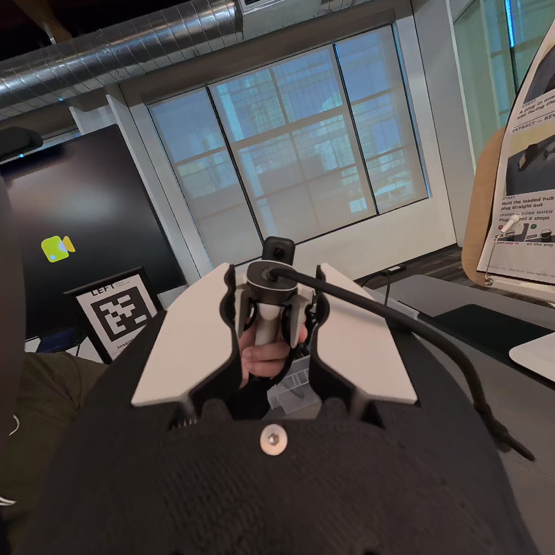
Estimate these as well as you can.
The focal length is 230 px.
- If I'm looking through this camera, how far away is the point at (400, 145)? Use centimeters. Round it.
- About 293 cm
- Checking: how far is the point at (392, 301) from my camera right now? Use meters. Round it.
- About 0.46 m
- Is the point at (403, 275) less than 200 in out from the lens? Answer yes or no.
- Yes
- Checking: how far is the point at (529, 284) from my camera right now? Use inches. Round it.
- About 11 in
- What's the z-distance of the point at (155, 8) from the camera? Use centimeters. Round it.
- About 217 cm
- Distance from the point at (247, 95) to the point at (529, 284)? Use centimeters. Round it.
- About 327 cm
